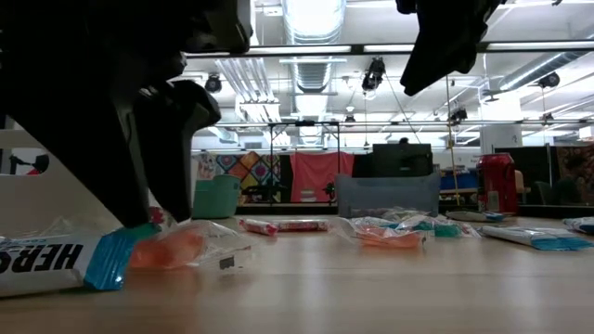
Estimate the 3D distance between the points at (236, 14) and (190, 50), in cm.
5.5
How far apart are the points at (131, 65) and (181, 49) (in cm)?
7.8
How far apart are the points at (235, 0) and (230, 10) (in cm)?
0.7
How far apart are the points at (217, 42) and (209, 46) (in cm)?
0.9
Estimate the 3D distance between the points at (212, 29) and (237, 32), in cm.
1.4
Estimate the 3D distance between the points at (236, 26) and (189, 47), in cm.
4.1
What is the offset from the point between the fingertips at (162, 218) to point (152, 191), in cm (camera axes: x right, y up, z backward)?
-1.7, 1.2, -2.5
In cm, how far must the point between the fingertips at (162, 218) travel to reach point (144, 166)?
4.7
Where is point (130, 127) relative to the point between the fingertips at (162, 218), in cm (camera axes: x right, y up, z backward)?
-0.4, 4.5, 2.4
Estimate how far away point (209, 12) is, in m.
0.15
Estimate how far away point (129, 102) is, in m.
0.14
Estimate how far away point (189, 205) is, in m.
0.18
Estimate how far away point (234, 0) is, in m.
0.15
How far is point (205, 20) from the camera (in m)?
0.16
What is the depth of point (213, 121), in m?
0.25
